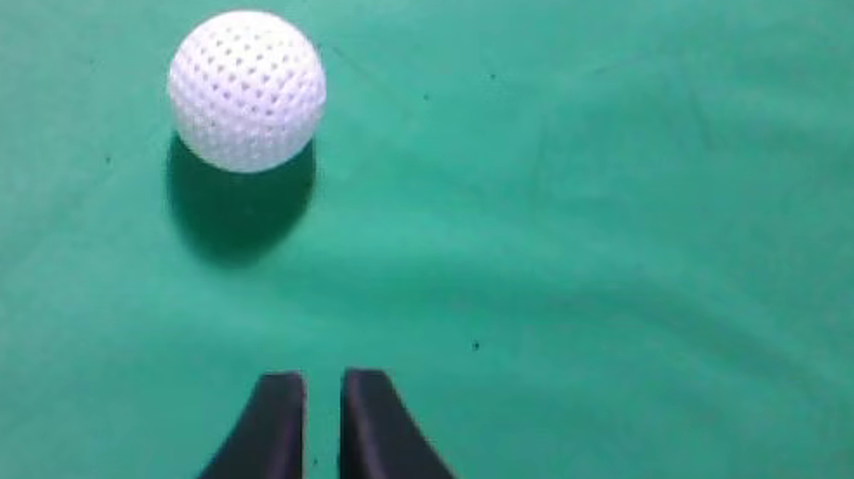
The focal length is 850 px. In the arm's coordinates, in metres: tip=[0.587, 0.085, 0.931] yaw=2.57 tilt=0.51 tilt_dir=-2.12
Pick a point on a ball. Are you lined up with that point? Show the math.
Ball: pixel (247, 91)
Where the gripper would land: (327, 386)
Error right in the image ≈ -0.019 m
Error up in the image ≈ 0.068 m
Image right, in the arm's axes = (cos(yaw), sin(yaw)) = (cos(2.57), sin(2.57)) = (-0.841, 0.541)
Image up, in the arm's axes = (-sin(yaw), cos(yaw)) = (-0.541, -0.841)
Move = error right · image right + error up · image up = -0.019 · (-0.841, 0.541) + 0.068 · (-0.541, -0.841) = (-0.021, -0.067) m
New position = tip + move = (0.587, 0.085) + (-0.021, -0.067) = (0.566, 0.018) m
Distance to move = √((-0.021)² + (-0.067)²) = 0.070 m
Lined up (within 0.02 m)? 0.070 ≥ 0.02, so no
